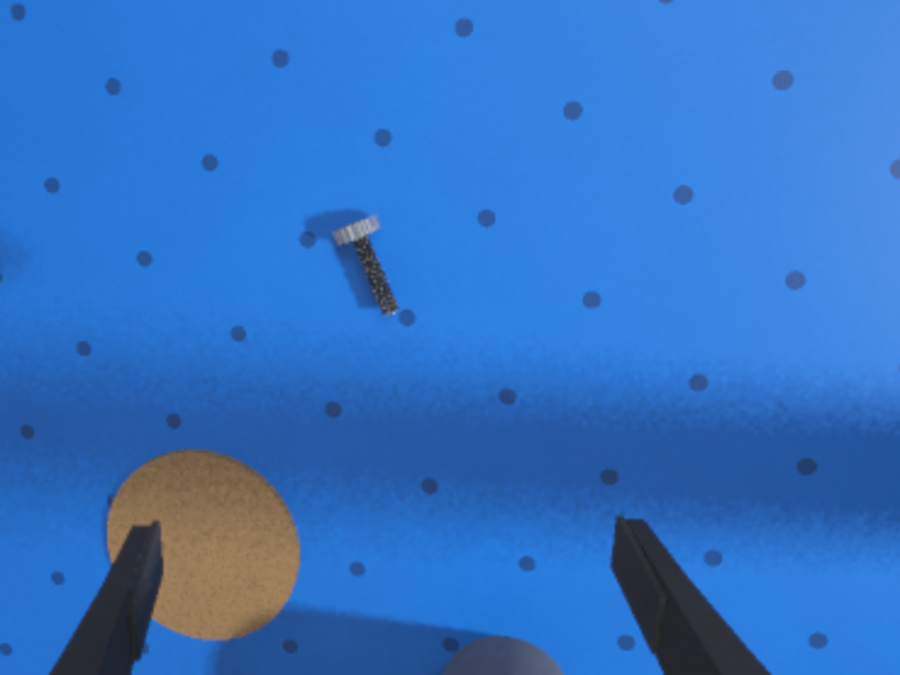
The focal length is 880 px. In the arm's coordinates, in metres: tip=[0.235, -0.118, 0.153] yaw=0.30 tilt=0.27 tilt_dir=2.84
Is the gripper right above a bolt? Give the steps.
Bolt: pixel (369, 259)
Going straight down, the gripper lands at: (473, 295)
Gap right in the picture ~ -0.040 m
Gap up in the picture ~ 0.016 m
Picture right, in the arm's axes = (cos(yaw), sin(yaw)) = (cos(0.30), sin(0.30)) = (0.955, 0.296)
Picture up, in the arm's axes = (-sin(yaw), cos(yaw)) = (-0.296, 0.955)
Move = gap right * picture right + gap up * picture up = -0.040 * (0.955, 0.296) + 0.016 * (-0.296, 0.955) = (-0.043, 0.003) m
Goal = tip + move = (0.235, -0.118) + (-0.043, 0.003) = (0.192, -0.115) m
Length of the move = sqrt((-0.043)**2 + 0.003**2) = 0.043 m
Lined up (within 0.02 m)? 0.043 >= 0.02, so no
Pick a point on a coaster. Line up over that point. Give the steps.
Coaster: pixel (210, 542)
Going straight down, the gripper lands at: (473, 295)
Gap right in the picture ~ -0.114 m
Gap up in the picture ~ -0.118 m
Picture right, in the arm's axes = (cos(yaw), sin(yaw)) = (cos(0.30), sin(0.30)) = (0.955, 0.296)
Picture up, in the arm's axes = (-sin(yaw), cos(yaw)) = (-0.296, 0.955)
Move = gap right * picture right + gap up * picture up = -0.114 * (0.955, 0.296) + (-0.118) * (-0.296, 0.955) = (-0.074, -0.146) m
Goal = tip + move = (0.235, -0.118) + (-0.074, -0.146) = (0.161, -0.264) m
Length of the move = sqrt((-0.074)**2 + (-0.146)**2) = 0.164 m
Lined up before moving (within 0.02 m)? 0.164 >= 0.02, so no
